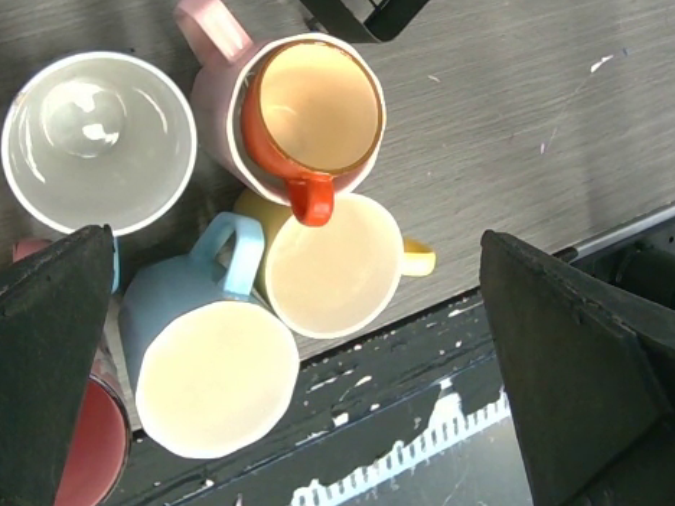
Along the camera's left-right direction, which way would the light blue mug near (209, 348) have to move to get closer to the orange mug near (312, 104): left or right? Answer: right
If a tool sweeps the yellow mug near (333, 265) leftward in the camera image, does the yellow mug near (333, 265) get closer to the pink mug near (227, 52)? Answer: yes
